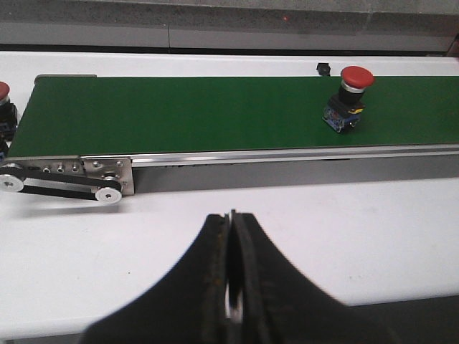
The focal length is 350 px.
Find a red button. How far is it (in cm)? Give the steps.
Pixel: (359, 78)
Edges: (341, 72), (373, 82)
Apparent span = sqrt((373 - 341)^2 + (82 - 72)^2) = 34 px
Real span: about 3.8 cm
Depth = focal length * real span / apparent span = 350 * 3.8 / 34 = 39.1 cm
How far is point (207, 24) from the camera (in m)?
0.64
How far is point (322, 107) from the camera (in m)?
0.48
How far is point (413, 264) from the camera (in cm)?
40.6
